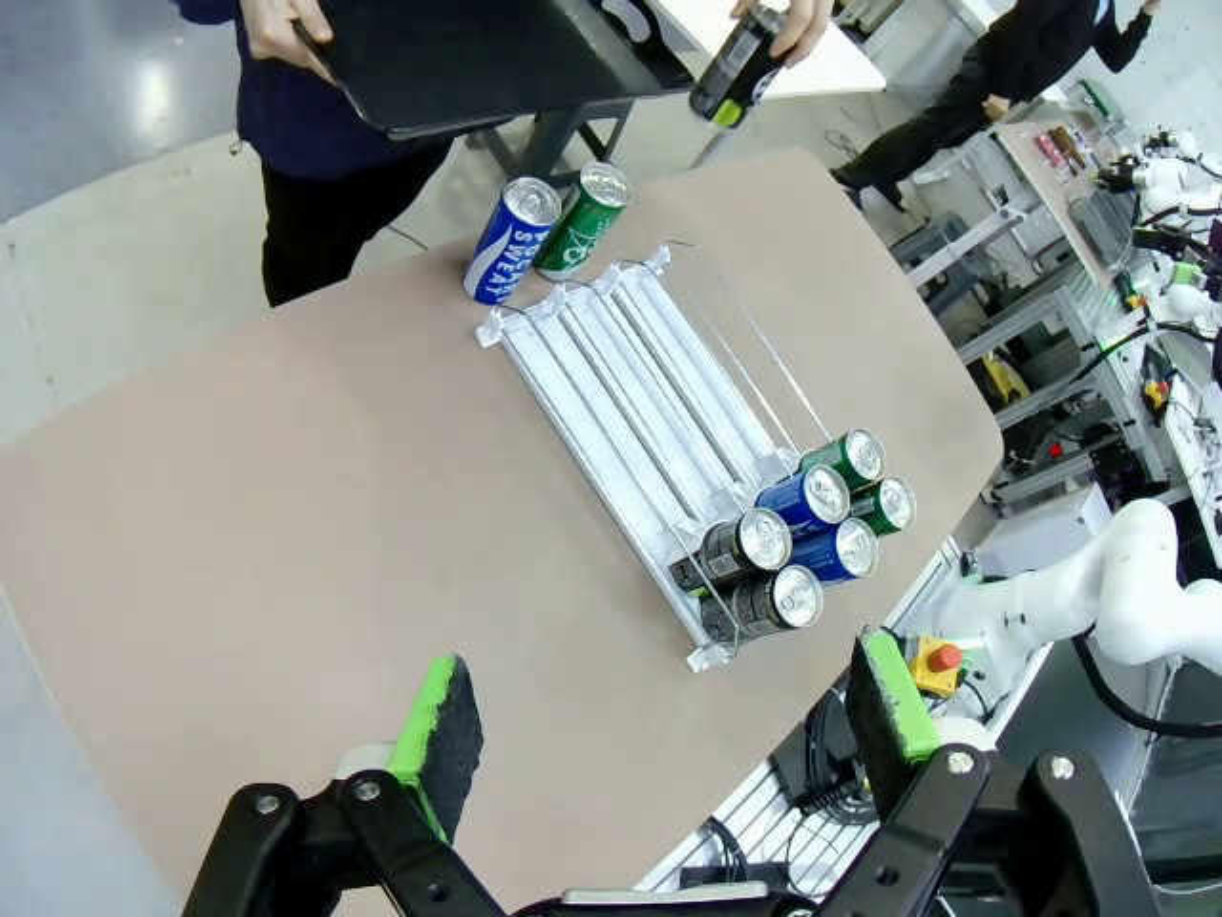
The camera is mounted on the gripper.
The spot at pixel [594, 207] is 12 cm above the work surface.
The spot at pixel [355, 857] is 43 cm above the work surface.
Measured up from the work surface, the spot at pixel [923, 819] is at 49 cm.
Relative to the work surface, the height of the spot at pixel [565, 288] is 2 cm.
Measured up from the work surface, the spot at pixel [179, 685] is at 0 cm.
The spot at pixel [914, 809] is 49 cm above the work surface.
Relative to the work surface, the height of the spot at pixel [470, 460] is 0 cm.
